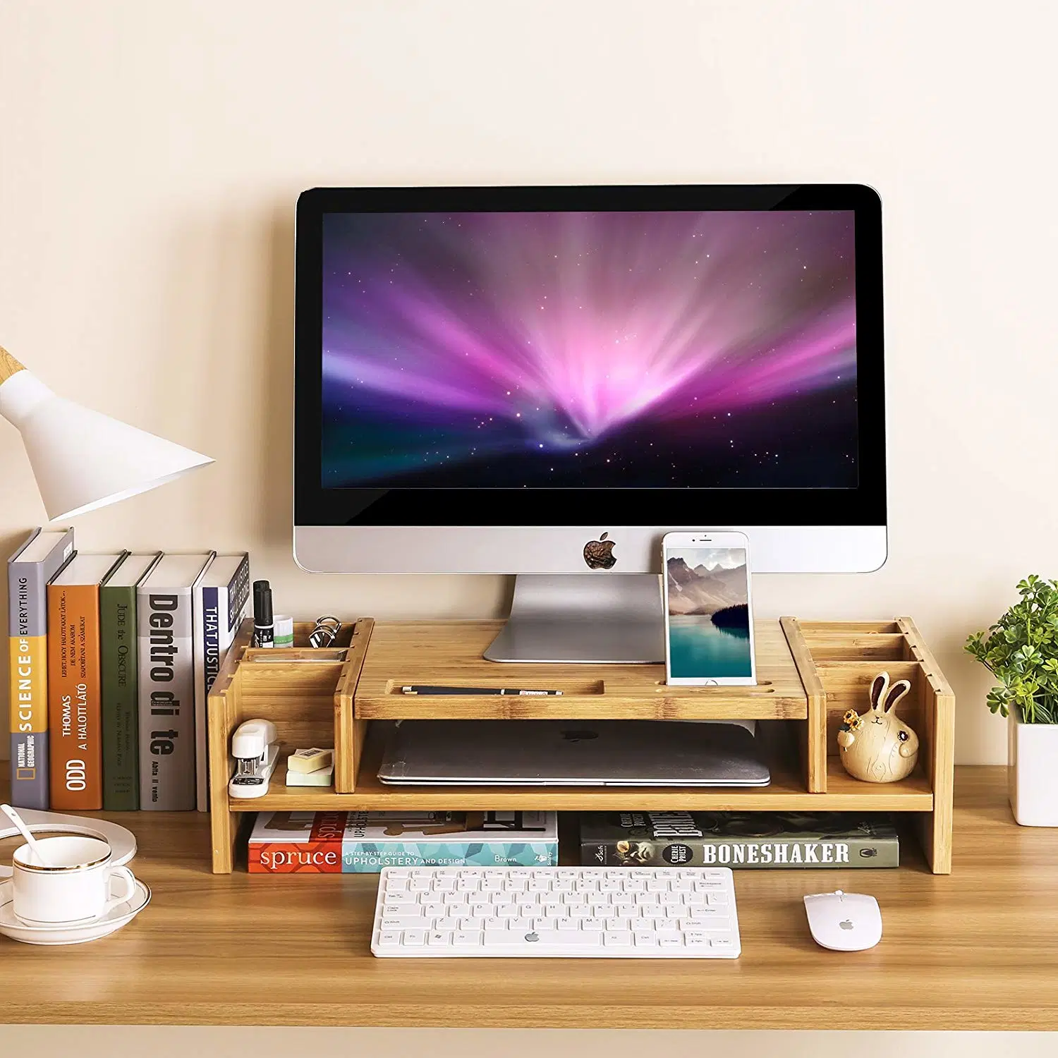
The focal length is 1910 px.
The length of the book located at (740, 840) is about 26 centimetres.
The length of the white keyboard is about 28 centimetres.
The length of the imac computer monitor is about 51 centimetres.
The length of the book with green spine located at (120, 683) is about 22 centimetres.
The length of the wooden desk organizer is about 61 centimetres.
